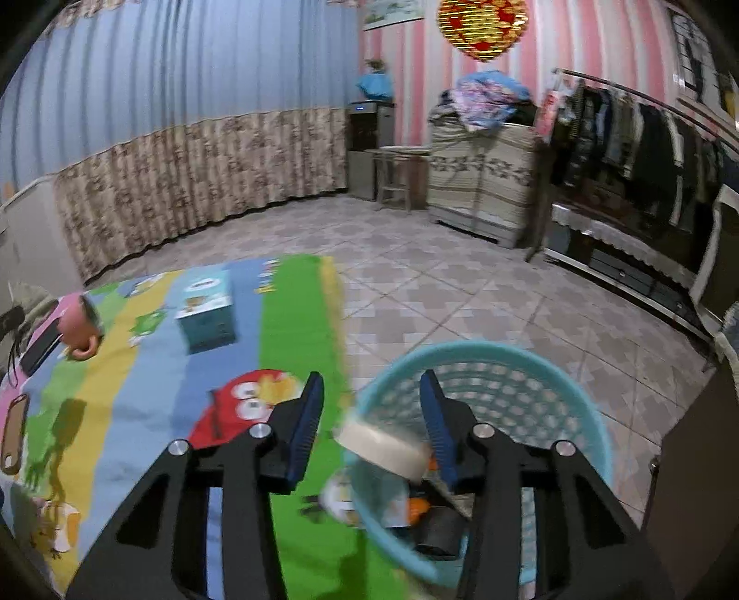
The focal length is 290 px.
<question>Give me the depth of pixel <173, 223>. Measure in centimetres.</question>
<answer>Depth: 188 centimeters.</answer>
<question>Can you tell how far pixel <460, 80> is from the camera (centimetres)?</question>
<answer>Close to 151 centimeters.</answer>
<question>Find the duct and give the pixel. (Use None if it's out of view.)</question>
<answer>None</answer>
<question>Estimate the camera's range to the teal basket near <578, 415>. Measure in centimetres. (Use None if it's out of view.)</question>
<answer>Around 22 centimeters.</answer>
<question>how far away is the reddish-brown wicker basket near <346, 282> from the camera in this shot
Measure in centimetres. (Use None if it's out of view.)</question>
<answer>None</answer>
